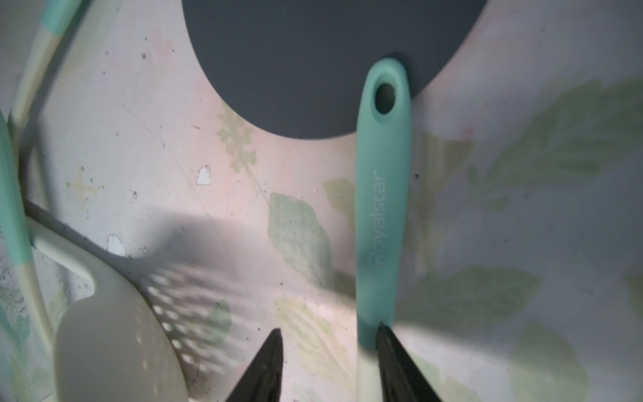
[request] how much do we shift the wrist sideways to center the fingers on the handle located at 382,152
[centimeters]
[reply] Approximately 2.0 cm to the right.
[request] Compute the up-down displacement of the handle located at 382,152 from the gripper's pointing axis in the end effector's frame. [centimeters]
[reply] Nudge it 6.8 cm up.
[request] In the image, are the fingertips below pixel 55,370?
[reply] No.
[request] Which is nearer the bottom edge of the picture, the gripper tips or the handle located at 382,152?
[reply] The gripper tips are closer to the bottom edge than the handle located at 382,152.
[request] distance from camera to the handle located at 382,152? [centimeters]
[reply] Estimated at 8.2 cm.
